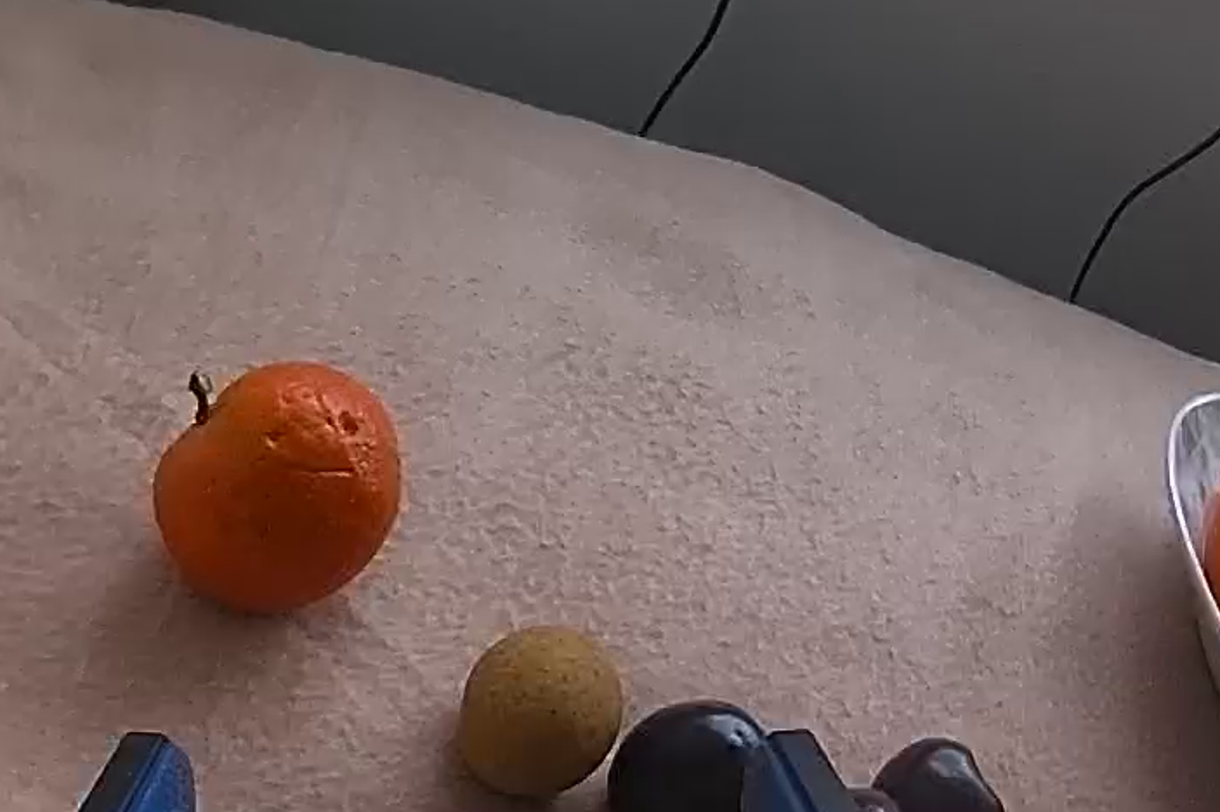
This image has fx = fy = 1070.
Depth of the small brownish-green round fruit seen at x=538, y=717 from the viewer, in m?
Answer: 0.155 m.
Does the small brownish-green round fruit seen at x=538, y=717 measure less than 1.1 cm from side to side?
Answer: No.
